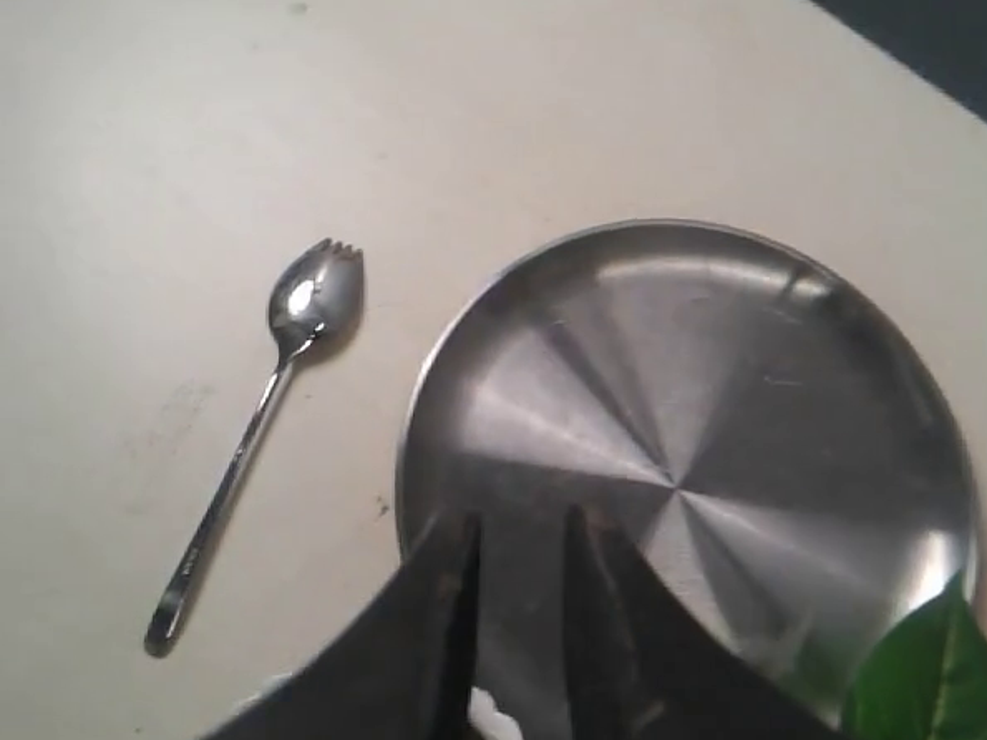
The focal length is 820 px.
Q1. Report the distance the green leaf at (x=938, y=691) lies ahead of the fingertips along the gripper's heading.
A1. ~13.9 centimeters

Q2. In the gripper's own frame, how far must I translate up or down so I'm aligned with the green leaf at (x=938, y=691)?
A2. 15.3 centimeters down

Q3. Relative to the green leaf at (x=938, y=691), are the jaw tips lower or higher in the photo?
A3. higher

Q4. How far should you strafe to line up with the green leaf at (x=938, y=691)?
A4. 15.3 centimeters to the right

